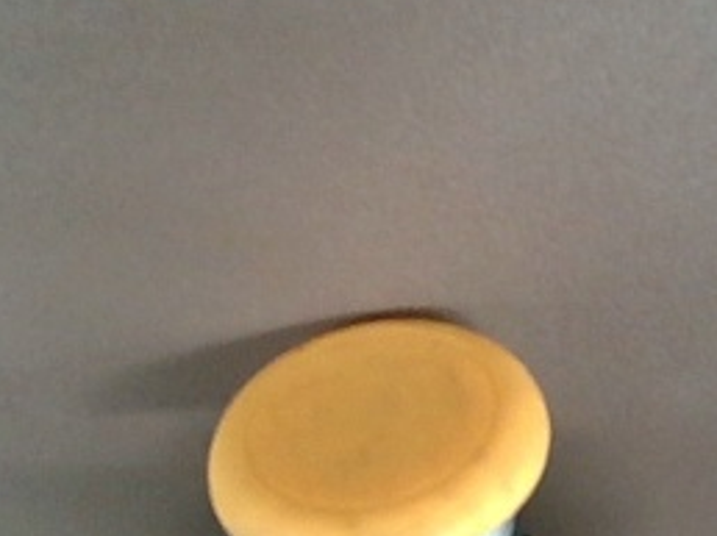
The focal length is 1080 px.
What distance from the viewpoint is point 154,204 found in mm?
124

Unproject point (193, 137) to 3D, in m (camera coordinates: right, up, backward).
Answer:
(-0.017, 0.014, -0.120)

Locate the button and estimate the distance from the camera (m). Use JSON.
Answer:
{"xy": [404, 534], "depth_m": 0.104}

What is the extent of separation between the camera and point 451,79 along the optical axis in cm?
11.6

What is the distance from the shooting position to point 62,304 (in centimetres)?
13.1

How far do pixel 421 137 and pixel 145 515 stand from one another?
0.07m

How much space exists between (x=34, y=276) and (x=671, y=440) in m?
0.08

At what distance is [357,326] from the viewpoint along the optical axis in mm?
132

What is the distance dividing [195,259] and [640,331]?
0.06 m

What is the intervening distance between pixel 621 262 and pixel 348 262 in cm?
3.2

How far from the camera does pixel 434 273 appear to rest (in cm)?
12.9

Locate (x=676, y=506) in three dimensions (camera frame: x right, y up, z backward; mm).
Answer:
(45, -34, -147)

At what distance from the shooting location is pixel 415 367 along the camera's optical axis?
0.391 ft

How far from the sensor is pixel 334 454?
0.11 metres

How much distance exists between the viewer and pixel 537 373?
13.6 centimetres
